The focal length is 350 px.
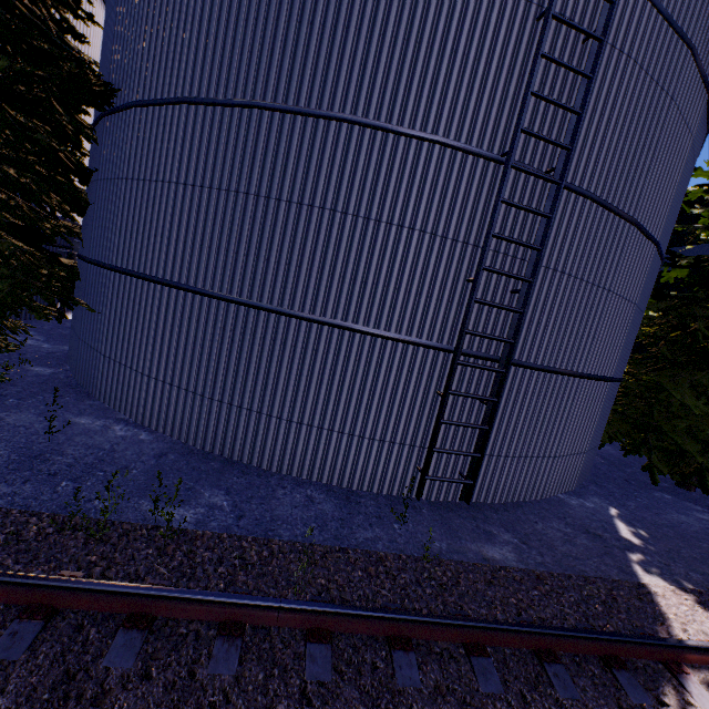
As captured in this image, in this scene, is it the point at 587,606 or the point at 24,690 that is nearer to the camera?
the point at 24,690

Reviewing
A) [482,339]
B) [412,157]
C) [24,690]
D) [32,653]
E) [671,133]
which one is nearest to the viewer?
[24,690]

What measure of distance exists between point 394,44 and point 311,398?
558 centimetres

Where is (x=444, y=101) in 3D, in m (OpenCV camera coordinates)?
(1.37, -3.84, 5.38)

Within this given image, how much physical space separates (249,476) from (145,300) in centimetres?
385

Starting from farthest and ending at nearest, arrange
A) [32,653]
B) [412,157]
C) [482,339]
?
[482,339]
[412,157]
[32,653]

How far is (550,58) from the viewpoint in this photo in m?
5.11

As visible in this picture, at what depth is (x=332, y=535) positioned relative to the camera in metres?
4.95

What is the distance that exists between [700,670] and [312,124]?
848 centimetres

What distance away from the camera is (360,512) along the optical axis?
5.65 m

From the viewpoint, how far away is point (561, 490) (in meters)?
8.13

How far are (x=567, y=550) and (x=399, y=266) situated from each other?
5.49 meters

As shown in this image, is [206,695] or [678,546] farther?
[678,546]

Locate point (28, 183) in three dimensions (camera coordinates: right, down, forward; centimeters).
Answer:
(-700, -367, 760)

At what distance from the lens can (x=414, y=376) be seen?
6.07 metres

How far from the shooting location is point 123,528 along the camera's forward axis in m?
4.12

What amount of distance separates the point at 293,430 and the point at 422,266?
3.53m

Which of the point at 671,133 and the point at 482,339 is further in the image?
the point at 671,133

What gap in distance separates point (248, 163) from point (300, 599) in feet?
19.9

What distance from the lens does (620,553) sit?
20.4ft

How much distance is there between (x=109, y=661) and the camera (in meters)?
2.69

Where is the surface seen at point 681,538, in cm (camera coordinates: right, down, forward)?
(673, 379, 729)

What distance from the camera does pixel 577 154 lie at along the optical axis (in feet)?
19.5
